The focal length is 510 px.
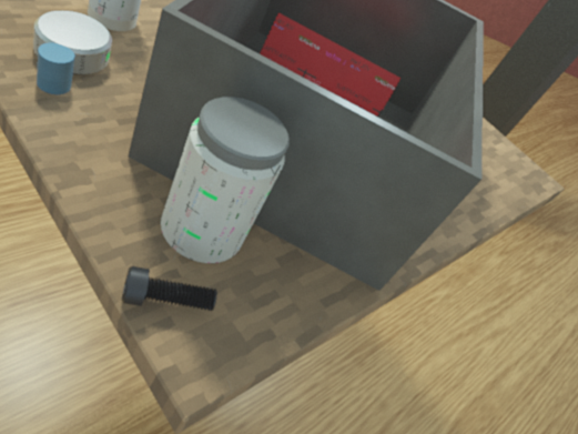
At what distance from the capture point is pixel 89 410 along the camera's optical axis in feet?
3.431

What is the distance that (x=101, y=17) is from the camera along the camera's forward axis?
0.658 metres

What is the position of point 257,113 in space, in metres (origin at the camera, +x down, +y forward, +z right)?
(-0.086, 0.426, -0.026)

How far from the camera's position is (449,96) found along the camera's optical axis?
25.48 inches

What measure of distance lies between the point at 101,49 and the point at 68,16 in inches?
2.58

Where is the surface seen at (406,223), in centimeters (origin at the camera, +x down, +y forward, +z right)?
(0.6, 48.1, 10.9)

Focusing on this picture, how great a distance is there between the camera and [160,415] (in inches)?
43.13

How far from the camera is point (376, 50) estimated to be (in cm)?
78.5

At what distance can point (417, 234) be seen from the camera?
48.5 cm

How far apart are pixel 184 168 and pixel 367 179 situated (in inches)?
6.41

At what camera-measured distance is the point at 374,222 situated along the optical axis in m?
0.491

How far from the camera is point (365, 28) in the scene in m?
0.769

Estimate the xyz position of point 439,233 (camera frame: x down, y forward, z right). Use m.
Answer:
(0.021, 0.653, 0.189)

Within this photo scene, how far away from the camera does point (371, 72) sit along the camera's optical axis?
0.644m
